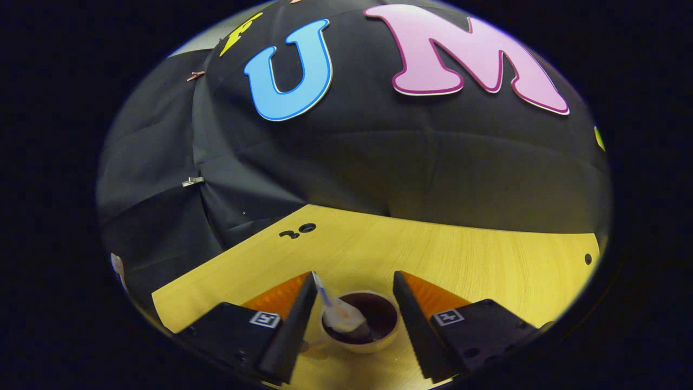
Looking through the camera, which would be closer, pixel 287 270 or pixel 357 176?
pixel 287 270

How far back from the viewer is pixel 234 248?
0.39 m

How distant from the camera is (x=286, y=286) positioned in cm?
11.3

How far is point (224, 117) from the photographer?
0.51 meters

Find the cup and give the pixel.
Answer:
[381, 342]

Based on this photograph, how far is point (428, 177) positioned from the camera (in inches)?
12.96

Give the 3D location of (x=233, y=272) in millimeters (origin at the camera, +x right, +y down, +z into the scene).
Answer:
(-252, 182, 292)

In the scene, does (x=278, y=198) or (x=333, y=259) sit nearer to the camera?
(x=333, y=259)

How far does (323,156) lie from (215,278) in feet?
1.43

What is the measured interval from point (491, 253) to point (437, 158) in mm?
242

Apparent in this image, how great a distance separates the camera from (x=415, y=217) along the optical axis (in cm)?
41.2

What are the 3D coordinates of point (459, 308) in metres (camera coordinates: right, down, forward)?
(0.061, 0.067, 0.062)

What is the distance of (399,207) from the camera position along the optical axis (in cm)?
42.1

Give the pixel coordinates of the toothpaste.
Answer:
(338,314)

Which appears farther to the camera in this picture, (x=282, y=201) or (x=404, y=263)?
(x=282, y=201)

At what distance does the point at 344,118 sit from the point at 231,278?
0.46 meters

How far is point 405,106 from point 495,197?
271mm

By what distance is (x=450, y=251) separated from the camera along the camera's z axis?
284 mm

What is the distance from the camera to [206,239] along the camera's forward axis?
0.64 meters
